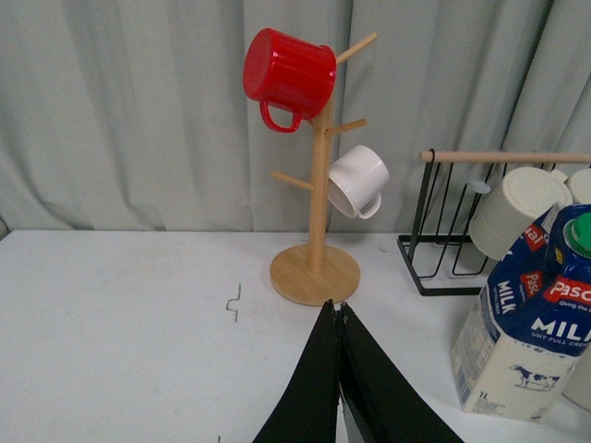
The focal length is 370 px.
Input: Less than 30 in from the camera: is that where the milk is? Answer yes or no.
Output: Yes.
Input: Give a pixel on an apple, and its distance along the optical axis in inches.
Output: I don't see any apple in this image.
Input: Tell me how far into the scene the point at (x=397, y=46) sits, measured from the camera.
Output: Approx. 17.0 in.
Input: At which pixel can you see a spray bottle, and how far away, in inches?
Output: I can't find the spray bottle in this picture.
